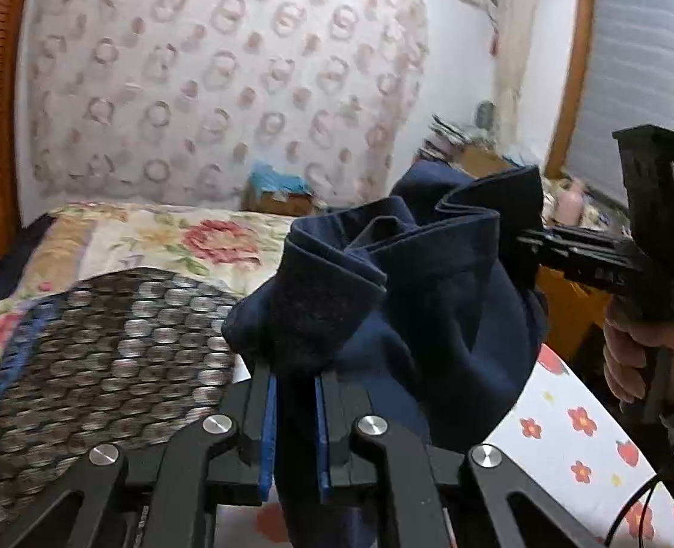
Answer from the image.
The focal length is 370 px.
Query: Say the depth of the surface at (415, 464). Use millimetres. Reply in plain English.
Result: Close to 65 millimeters.
Query: Which has the larger distance to the camera, the surface at (150, 460) or the surface at (264, 173)? Reply in plain English.
Result: The surface at (264, 173) lies farther out.
Query: Who's farther from the camera here, the surface at (566, 240) or the surface at (211, 188)? Reply in plain English.
Result: The surface at (211, 188) is further away.
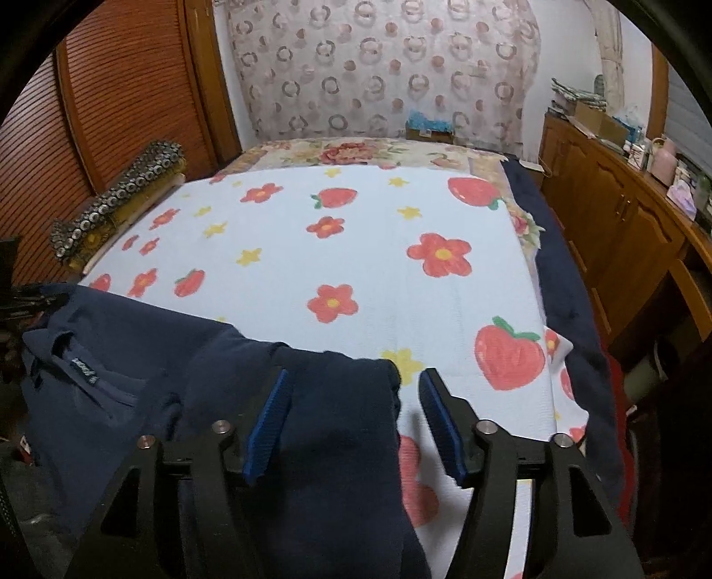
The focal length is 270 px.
Query: Say the depth of the surface at (569, 281). Use millimetres. Reply in plain English.
Result: Close to 511 millimeters.
Query: Which has the larger distance to the camera, the surface at (291, 447) or the surface at (588, 352)? Reply in plain English.
Result: The surface at (588, 352) lies farther out.
Query: Who's farther from the camera here, the surface at (438, 118) or the surface at (550, 224)? Reply in plain English.
Result: The surface at (438, 118) is further away.
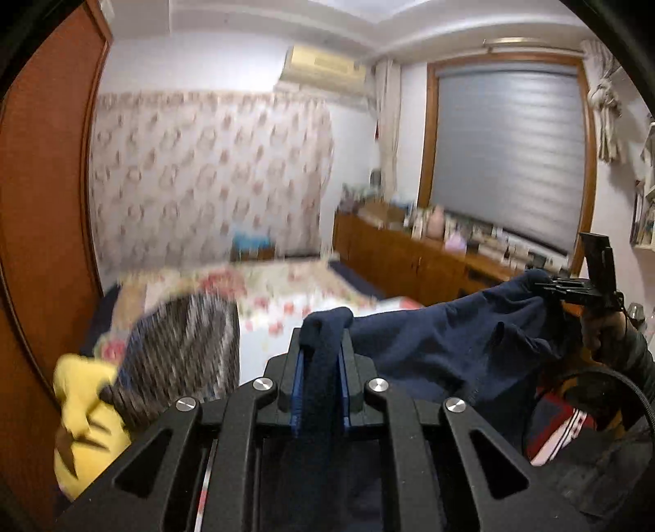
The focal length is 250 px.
Query: Say the depth of the surface at (206, 228). Use millimetres. Reply in plain English.
Result: Close to 1986 millimeters.
Query: Which has the larger distance to the camera, the surface at (385, 113) or the surface at (220, 85)? Reply in plain English.
Result: The surface at (385, 113) lies farther out.
Query: Who's farther from the camera here, the surface at (397, 146) or the surface at (506, 129)? Reply in plain English.
Result: The surface at (397, 146) is further away.
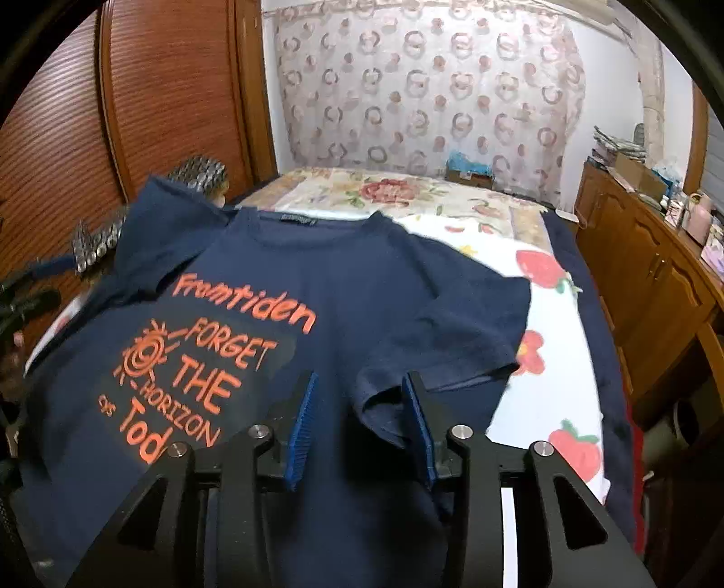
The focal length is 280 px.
Query: Say the depth of the surface at (235, 116). Use millimetres. Reply in plain English.
Result: Close to 1053 millimeters.
Query: Which has the larger distance to the camera, the surface at (302, 110) or the surface at (335, 491)? Reply in plain English.
Result: The surface at (302, 110) lies farther out.
Query: Who's farther from the camera here, the surface at (454, 176) or the surface at (438, 272)? Reply in plain English.
Result: The surface at (454, 176) is further away.
